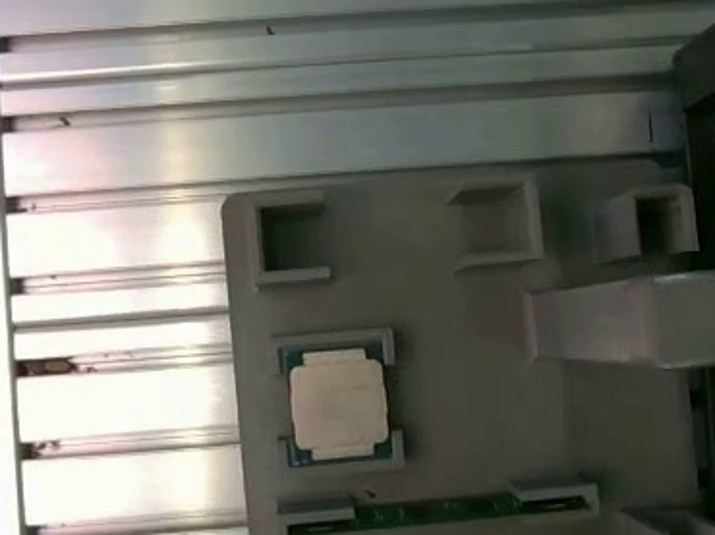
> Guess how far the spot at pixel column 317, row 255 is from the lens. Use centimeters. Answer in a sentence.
The spot at pixel column 317, row 255 appears at a camera distance of 36.5 cm.
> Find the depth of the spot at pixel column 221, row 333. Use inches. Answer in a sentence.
The z-distance from the camera to the spot at pixel column 221, row 333 is 14.4 in.
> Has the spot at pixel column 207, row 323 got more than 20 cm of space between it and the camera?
Yes.
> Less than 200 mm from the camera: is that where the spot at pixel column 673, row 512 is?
No.
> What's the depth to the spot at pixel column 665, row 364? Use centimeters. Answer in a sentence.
The spot at pixel column 665, row 364 lies at roughly 23.5 cm from the camera.
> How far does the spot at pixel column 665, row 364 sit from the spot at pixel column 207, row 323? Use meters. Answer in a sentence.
Between the spot at pixel column 207, row 323 and the spot at pixel column 665, row 364, the distance is 0.210 m.
